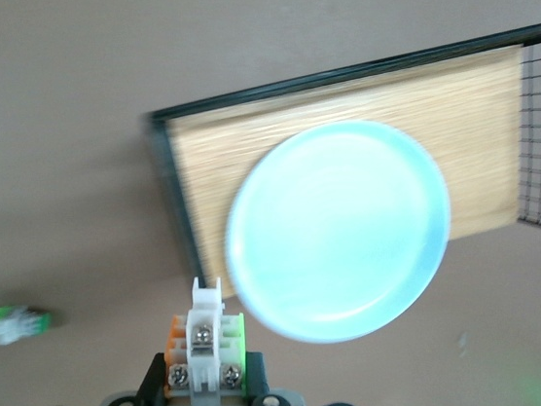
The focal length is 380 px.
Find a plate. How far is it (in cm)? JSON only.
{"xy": [339, 222], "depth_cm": 31.5}
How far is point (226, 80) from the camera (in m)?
0.425
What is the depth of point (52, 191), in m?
0.435
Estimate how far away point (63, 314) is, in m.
0.479
